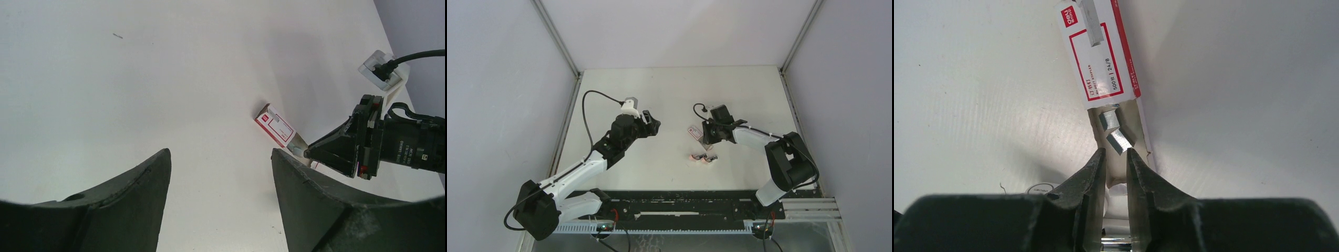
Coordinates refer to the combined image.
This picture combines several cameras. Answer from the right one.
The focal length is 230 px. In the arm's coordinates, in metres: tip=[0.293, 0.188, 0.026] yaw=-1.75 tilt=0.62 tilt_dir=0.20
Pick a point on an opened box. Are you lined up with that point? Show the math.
Opened box: at (1096, 57)
Spot straight below the gripper: (1120, 144)
Gap right in the image ≈ -0.013 m
Gap up in the image ≈ 0.059 m
Image right, in the arm's axes = (cos(yaw), sin(yaw)) = (cos(-1.75), sin(-1.75)) = (-0.178, -0.984)
Image up, in the arm's axes = (-sin(yaw), cos(yaw)) = (0.984, -0.178)
Move = gap right · image right + gap up · image up = -0.013 · (-0.178, -0.984) + 0.059 · (0.984, -0.178) = (0.060, 0.002) m
New position = tip + move = (0.293, 0.188) + (0.060, 0.002) = (0.353, 0.190) m
Distance to move = √(0.060² + 0.002²) = 0.060 m
Lined up (within 0.02 m)? 0.060 ≥ 0.02, so no
